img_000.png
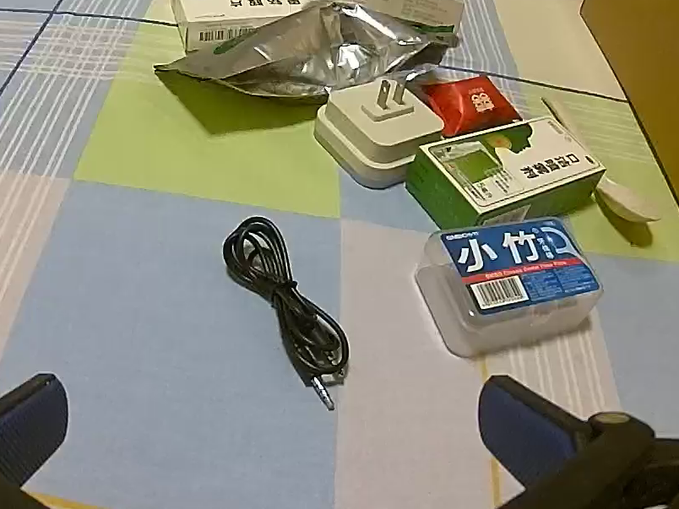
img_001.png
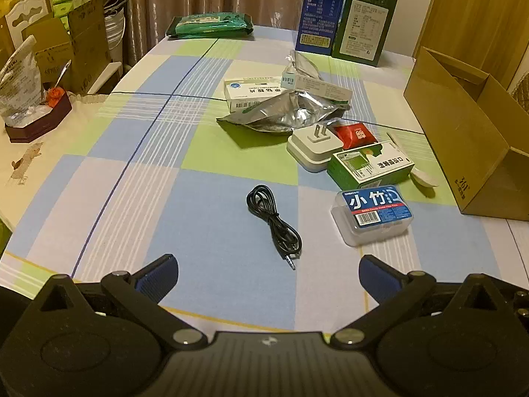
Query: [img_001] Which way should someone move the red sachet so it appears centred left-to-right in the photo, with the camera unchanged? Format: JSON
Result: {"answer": "left"}
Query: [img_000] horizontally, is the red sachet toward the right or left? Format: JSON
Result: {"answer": "right"}
